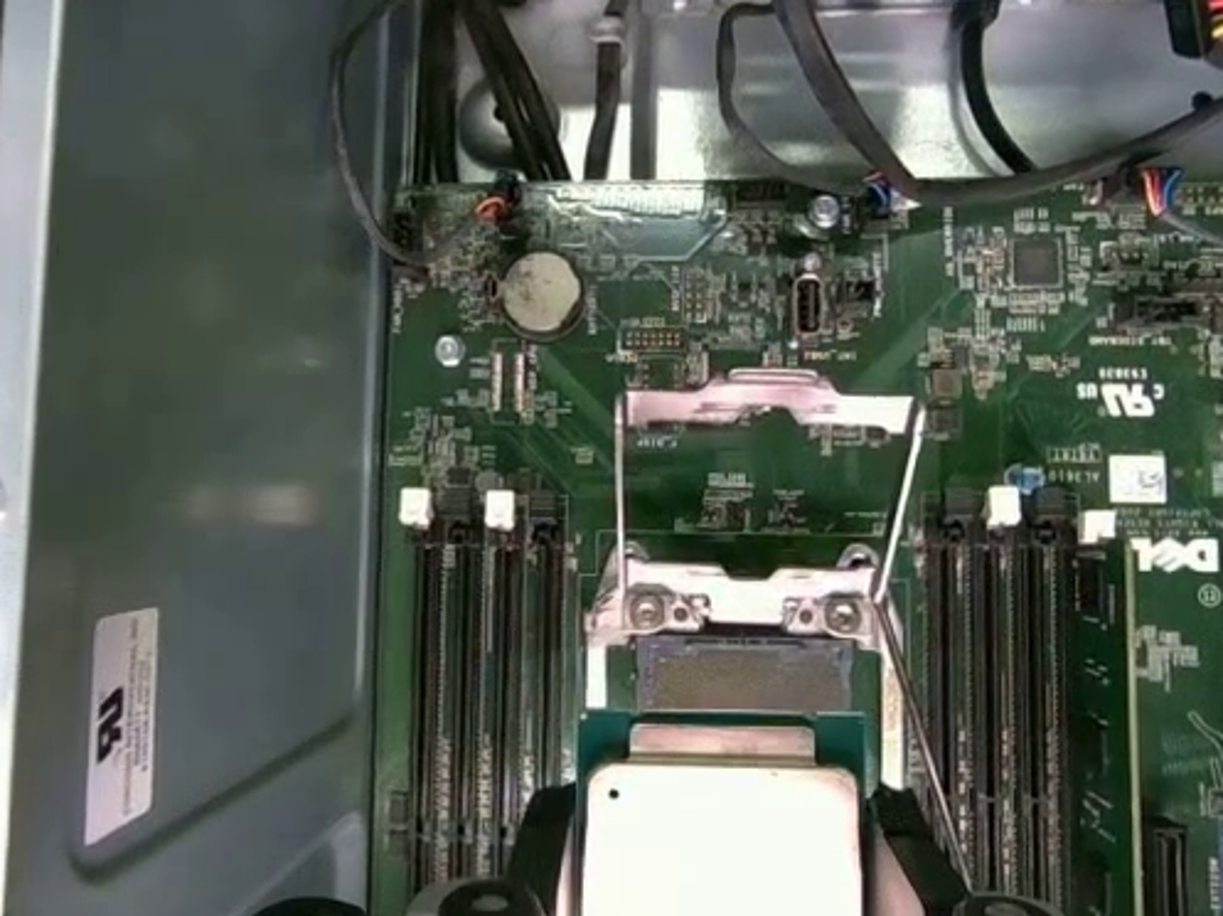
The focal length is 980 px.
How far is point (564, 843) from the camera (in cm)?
13.4
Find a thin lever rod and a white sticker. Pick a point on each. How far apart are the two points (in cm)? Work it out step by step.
Thin lever rod: pixel (621, 469), depth ~ 23.4 cm
White sticker: pixel (121, 722), depth ~ 13.6 cm
Gap in the image plane ~ 8.0 cm
Depth gap = 23.4 - 13.6 = 9.8 cm
Total distance = sqrt(gap in the image plane**2 + depth gap**2) = sqrt(8.0**2 + 9.8**2) = 12.7 cm
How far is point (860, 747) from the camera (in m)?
0.151
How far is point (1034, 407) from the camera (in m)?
0.236
